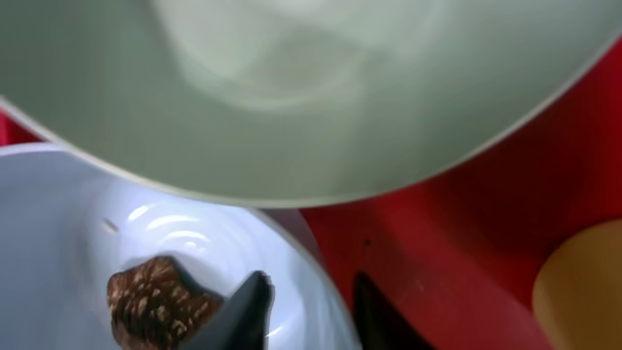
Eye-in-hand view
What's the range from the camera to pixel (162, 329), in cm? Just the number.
14.3
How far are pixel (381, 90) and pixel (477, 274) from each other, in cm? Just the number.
8.5
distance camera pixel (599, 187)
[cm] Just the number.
11.4
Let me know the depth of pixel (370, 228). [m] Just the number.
0.123
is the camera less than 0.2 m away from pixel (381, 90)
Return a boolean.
True
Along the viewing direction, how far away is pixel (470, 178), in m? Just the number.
0.116
